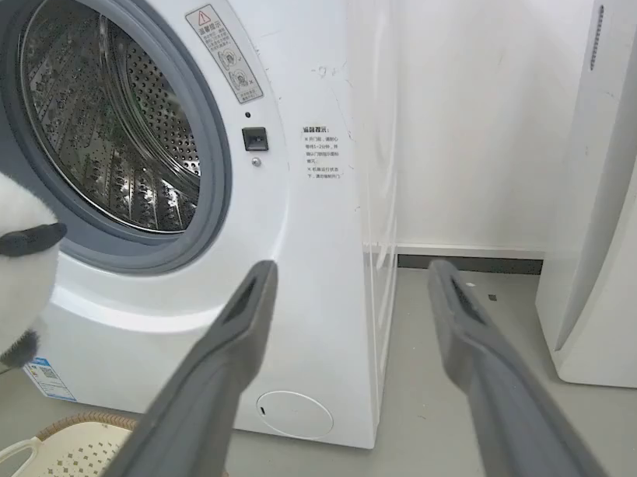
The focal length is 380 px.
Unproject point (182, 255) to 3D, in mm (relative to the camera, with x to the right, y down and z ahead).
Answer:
(-162, 21, 466)

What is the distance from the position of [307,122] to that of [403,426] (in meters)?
0.52

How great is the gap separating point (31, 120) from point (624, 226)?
78.9 cm

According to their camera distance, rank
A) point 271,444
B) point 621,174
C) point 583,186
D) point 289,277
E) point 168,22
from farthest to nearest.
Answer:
point 271,444 → point 583,186 → point 621,174 → point 289,277 → point 168,22

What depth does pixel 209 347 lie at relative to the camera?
8.1cm

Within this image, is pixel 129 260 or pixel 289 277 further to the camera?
pixel 129 260

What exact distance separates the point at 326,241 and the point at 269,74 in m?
0.16

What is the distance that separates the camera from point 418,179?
860 millimetres

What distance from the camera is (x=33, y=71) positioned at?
0.51 metres

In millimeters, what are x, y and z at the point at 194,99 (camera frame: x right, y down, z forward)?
(-113, -126, 360)

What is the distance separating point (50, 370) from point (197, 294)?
1.229 feet

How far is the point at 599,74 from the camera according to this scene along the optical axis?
0.48 meters

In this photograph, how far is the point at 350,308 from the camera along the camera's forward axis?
16.40 inches

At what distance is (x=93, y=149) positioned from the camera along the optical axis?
0.61 metres

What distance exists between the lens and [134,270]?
503mm

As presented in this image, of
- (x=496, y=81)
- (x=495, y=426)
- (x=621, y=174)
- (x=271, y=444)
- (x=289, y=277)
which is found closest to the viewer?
(x=495, y=426)

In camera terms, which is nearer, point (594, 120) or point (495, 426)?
point (495, 426)

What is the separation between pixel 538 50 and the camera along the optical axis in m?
0.67

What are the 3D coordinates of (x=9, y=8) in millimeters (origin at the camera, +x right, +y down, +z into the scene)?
(-316, -236, 402)

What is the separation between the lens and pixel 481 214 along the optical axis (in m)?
0.86

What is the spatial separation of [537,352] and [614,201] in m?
0.35

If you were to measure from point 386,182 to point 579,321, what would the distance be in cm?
37.2

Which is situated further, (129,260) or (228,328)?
(129,260)
